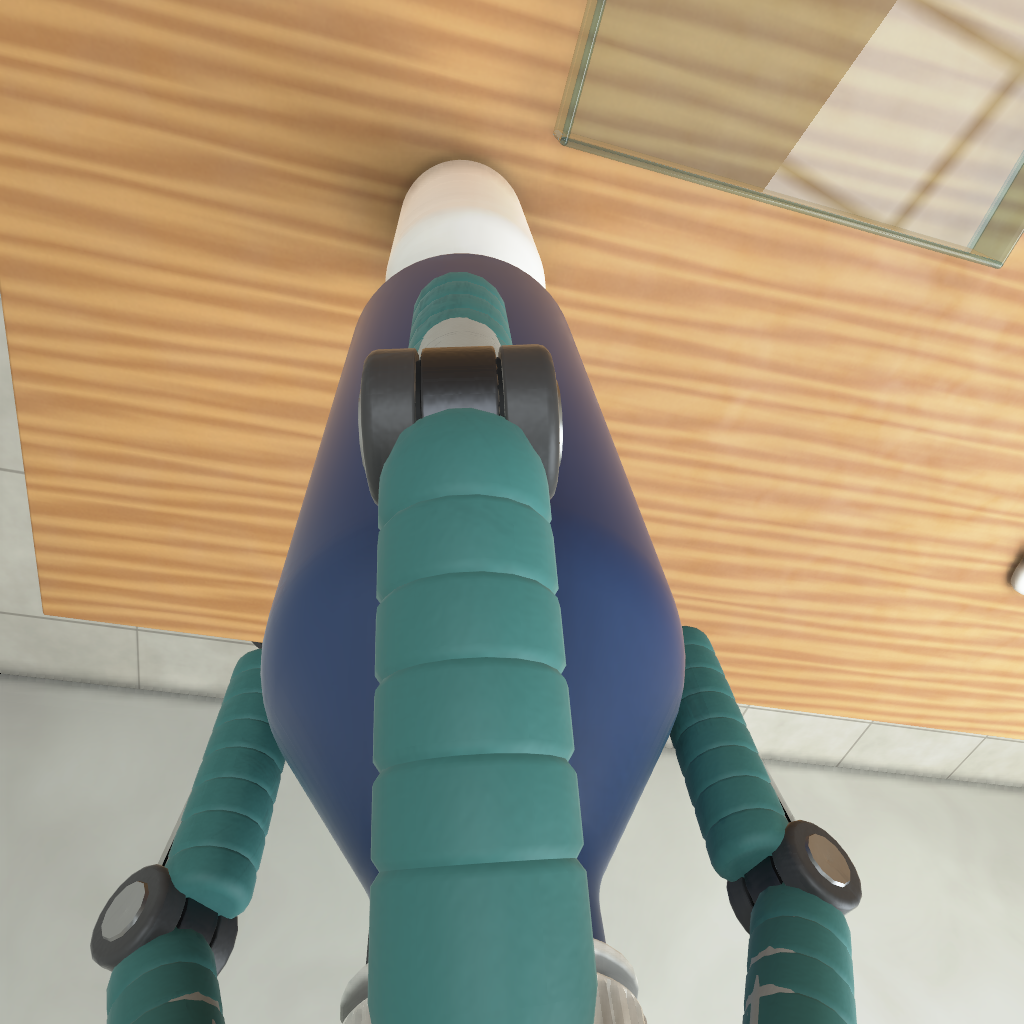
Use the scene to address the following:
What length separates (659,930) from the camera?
1437 mm

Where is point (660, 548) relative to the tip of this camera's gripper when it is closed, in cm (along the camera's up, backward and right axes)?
(-1.4, -41.1, 11.9)

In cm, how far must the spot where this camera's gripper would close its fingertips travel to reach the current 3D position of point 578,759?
4.3

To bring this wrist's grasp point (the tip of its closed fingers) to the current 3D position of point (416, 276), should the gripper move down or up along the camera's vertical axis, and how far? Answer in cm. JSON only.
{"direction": "up", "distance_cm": 8.3}

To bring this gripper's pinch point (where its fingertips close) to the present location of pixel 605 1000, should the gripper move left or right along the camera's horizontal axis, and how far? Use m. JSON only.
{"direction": "right", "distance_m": 0.017}

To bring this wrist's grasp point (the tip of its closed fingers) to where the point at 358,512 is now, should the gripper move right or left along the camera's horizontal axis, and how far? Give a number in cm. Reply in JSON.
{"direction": "left", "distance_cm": 1.7}

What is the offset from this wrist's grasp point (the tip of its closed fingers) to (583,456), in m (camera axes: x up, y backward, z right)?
(0.024, -0.003, 0.020)

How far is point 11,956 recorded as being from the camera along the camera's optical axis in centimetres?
113.3

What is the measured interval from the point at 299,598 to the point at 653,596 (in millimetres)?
56

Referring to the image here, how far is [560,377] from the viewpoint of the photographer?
0.540 feet

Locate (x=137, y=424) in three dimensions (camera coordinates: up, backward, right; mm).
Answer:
(55, -455, -236)

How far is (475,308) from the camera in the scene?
0.09 meters

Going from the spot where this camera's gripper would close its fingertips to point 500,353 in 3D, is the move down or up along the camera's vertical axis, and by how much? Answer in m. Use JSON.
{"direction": "up", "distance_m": 0.027}

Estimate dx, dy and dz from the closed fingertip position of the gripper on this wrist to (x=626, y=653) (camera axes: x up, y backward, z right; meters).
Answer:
(-0.008, 0.024, 0.024)

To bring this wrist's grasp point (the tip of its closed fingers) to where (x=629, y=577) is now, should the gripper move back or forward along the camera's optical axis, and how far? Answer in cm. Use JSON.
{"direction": "back", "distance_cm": 2.0}

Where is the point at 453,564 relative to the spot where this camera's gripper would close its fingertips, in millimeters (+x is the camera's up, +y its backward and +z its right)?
(10, 83, 3)

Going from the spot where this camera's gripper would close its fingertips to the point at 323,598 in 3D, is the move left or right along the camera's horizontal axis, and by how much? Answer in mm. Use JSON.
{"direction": "left", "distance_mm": 21}

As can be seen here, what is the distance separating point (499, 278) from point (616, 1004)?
17.9 cm

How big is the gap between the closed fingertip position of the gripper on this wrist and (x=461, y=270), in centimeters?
11.5

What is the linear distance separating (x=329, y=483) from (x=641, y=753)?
72 millimetres
